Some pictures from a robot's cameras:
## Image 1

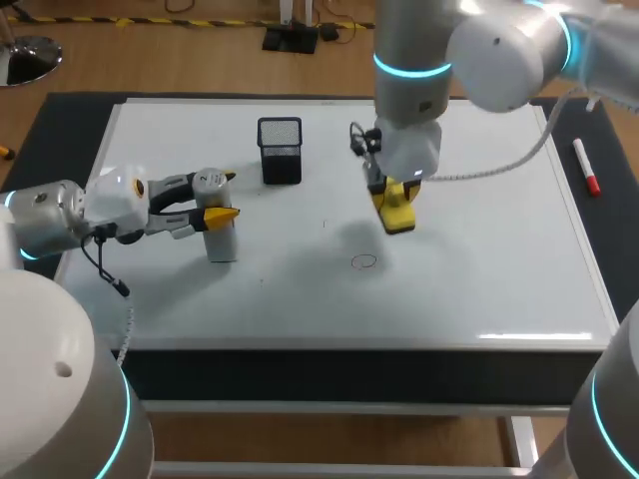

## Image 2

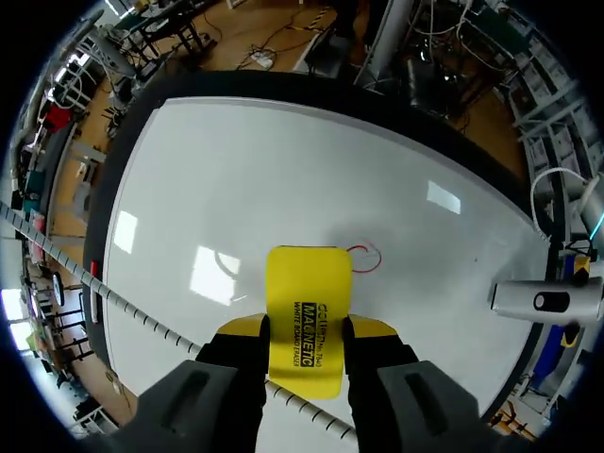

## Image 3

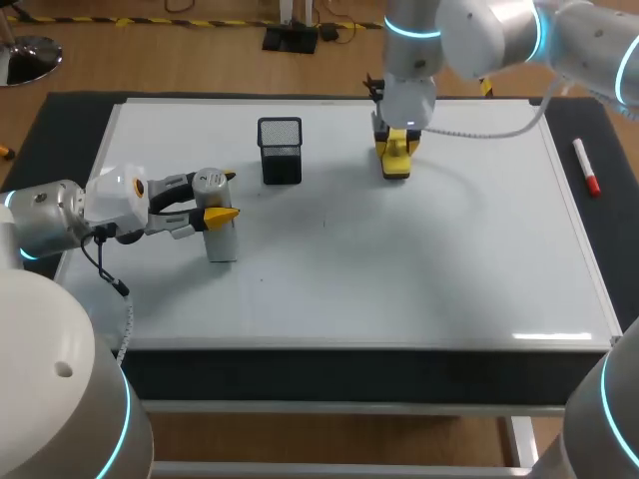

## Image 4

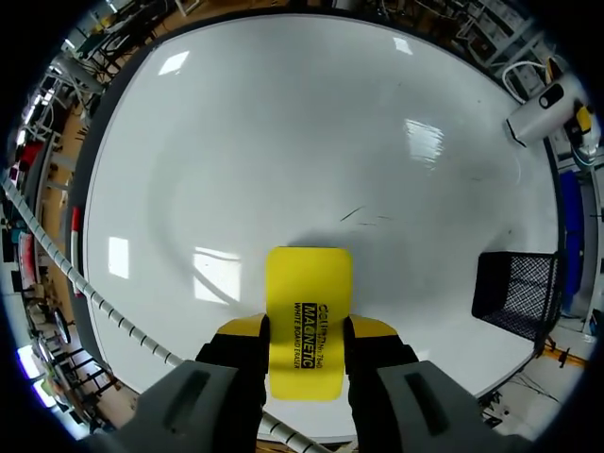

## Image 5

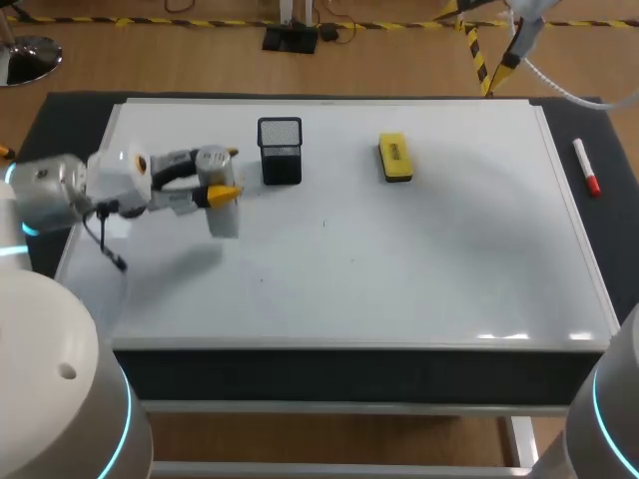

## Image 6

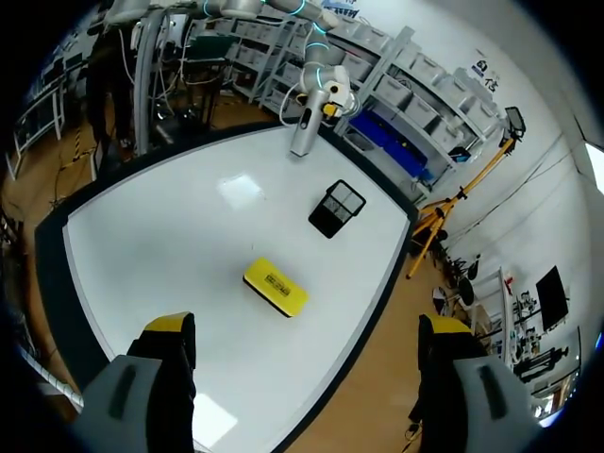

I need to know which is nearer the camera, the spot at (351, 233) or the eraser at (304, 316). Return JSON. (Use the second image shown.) {"result": "eraser at (304, 316)"}
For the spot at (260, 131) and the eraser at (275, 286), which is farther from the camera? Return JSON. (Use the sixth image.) {"result": "spot at (260, 131)"}
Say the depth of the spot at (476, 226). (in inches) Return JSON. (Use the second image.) {"result_in": 7.9}
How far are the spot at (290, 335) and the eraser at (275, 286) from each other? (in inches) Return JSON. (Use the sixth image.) {"result_in": 3.5}
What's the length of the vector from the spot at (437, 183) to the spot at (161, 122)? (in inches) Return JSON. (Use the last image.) {"result_in": 104.9}
